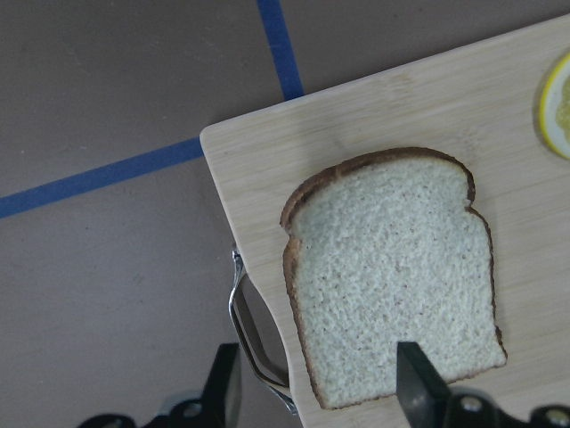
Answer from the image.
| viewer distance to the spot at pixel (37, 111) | 7.8 in |
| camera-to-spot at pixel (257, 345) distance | 9.7 in |
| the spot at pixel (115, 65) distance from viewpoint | 7.6 in |
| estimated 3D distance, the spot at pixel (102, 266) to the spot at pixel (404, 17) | 7.8 in |
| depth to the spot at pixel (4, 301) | 9.1 in |
